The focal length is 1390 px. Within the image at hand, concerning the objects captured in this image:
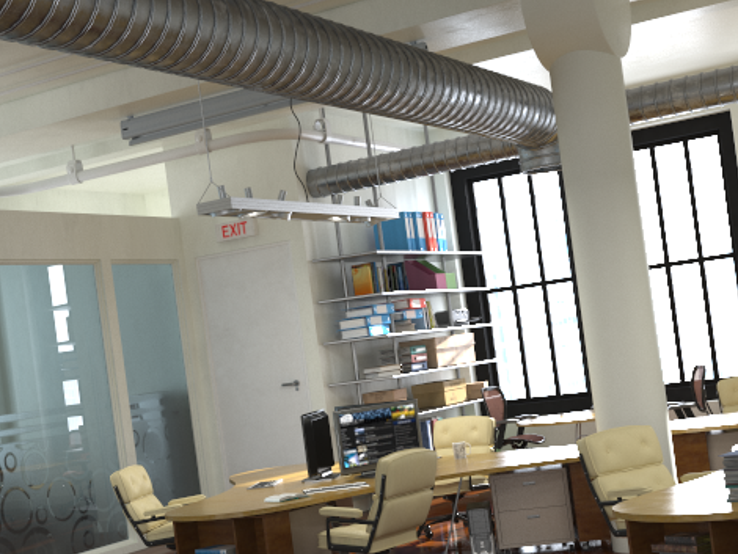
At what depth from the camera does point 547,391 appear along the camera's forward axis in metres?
23.6

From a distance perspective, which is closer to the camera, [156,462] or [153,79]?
[153,79]

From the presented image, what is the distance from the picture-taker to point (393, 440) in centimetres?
1115

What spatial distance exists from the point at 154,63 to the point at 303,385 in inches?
323

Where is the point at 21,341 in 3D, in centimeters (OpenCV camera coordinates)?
(-330, 60, 1295)

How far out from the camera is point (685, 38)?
1480 centimetres

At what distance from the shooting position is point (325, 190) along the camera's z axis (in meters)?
15.2

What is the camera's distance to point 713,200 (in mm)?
23493

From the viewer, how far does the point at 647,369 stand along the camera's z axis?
1056 centimetres

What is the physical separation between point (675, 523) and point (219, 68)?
3.46m

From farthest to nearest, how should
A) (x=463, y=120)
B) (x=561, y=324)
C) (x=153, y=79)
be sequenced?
(x=561, y=324), (x=153, y=79), (x=463, y=120)

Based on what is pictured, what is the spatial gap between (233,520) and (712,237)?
15311mm

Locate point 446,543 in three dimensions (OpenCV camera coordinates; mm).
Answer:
(655, 2294, 12055)

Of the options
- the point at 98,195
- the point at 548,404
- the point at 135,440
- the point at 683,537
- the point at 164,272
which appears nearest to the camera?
the point at 683,537

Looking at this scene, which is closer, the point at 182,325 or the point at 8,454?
the point at 8,454

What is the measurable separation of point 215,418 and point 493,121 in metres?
5.72

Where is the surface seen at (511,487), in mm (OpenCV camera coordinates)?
(1079, 1631, 10952)

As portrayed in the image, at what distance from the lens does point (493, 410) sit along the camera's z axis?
52.6 ft

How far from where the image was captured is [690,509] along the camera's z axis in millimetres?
7114

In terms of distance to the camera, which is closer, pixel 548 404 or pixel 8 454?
pixel 8 454

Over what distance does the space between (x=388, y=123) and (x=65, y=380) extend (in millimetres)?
5683

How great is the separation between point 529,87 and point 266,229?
4.18 metres

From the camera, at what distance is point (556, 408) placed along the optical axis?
58.6 feet
